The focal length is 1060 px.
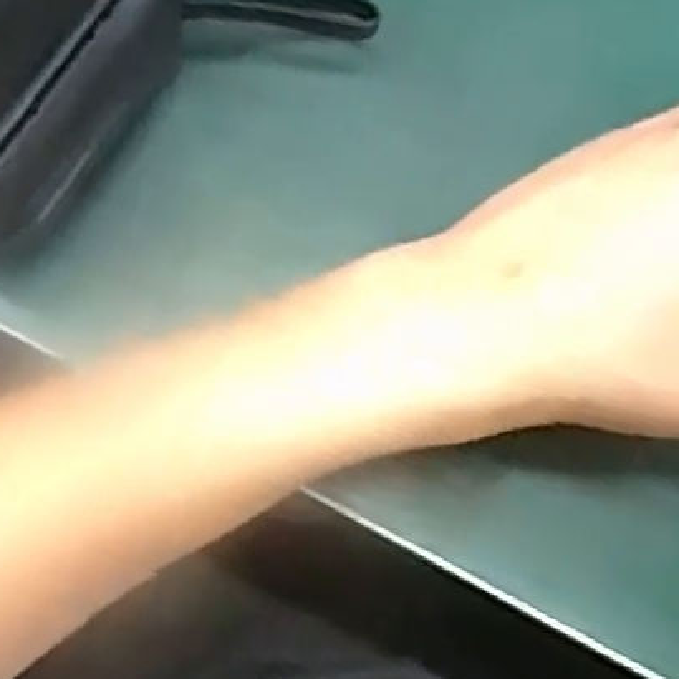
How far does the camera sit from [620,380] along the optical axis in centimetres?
24.4

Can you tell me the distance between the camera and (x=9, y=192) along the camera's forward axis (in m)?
0.261

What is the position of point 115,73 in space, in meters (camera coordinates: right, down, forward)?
(-0.061, -0.072, 0.274)

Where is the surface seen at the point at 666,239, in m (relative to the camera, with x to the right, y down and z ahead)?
(0.073, -0.024, 0.245)

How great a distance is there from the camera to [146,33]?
0.277 meters

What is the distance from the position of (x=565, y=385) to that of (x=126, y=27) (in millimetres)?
141

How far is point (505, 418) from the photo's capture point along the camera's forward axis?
0.805 ft

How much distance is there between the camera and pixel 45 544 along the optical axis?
0.254 m

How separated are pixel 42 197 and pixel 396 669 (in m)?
0.256

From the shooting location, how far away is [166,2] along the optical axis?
0.277 metres

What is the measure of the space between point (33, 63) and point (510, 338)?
0.129 meters

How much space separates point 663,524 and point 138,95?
0.190 metres

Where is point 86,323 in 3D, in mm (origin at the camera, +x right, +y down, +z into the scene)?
(-76, -5, 312)

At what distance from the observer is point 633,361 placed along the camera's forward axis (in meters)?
0.243

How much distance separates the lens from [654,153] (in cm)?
25.4

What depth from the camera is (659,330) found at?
24.2 centimetres
